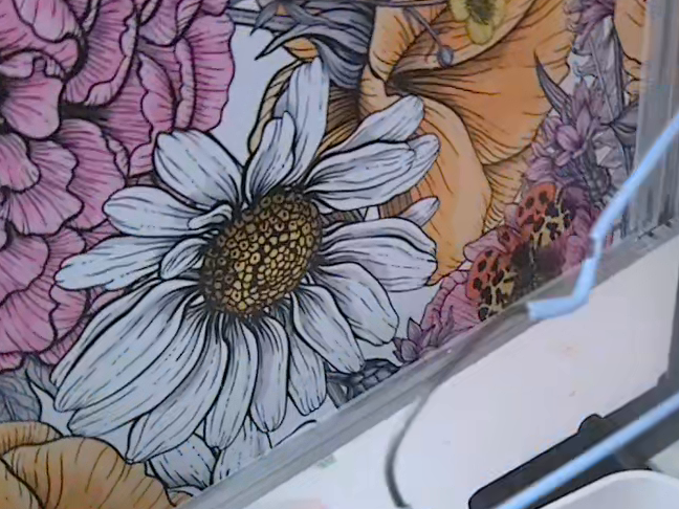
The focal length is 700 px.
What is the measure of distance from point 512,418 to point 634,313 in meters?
0.170

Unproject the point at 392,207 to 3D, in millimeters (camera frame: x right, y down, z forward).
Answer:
(48, -33, 616)

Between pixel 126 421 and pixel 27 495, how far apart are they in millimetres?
77

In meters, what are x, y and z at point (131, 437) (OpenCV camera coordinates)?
(-0.148, 0.132, 0.574)

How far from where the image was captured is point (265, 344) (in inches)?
23.68

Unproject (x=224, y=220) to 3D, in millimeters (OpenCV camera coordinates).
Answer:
(-73, -17, 551)

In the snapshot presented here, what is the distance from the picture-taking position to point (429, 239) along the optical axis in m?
0.647

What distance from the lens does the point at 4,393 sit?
52.3 centimetres

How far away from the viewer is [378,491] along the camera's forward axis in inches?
20.76

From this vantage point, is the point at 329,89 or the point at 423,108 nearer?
the point at 329,89

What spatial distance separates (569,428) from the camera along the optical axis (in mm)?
532

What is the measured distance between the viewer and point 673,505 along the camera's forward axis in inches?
15.60

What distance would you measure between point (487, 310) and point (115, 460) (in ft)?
1.175

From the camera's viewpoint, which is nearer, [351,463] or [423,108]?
[351,463]

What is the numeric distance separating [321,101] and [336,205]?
7.5 centimetres

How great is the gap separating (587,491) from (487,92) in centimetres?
34.4

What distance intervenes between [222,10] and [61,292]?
0.194 meters

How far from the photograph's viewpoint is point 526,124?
66.0cm

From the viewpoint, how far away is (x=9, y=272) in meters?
0.500

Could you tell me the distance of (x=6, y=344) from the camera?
513 millimetres
